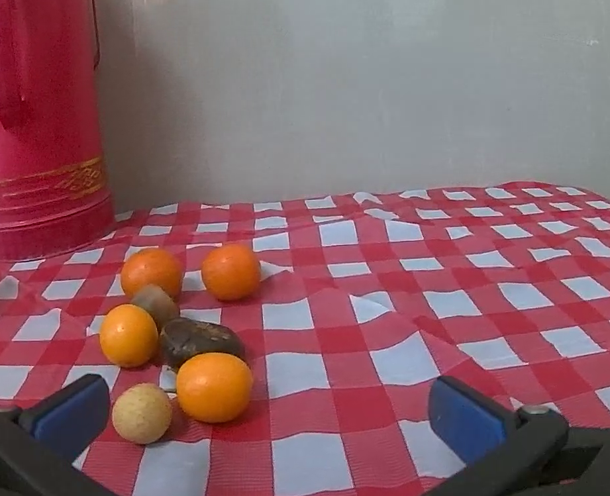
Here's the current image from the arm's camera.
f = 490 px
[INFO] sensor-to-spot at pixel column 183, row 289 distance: 0.339 m
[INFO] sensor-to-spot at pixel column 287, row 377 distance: 0.241 m
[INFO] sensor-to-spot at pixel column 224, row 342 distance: 0.234 m
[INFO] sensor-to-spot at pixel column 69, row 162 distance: 0.410 m
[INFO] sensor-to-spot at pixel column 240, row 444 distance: 0.195 m
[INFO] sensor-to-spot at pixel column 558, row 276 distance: 0.336 m
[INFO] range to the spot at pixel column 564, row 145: 0.587 m
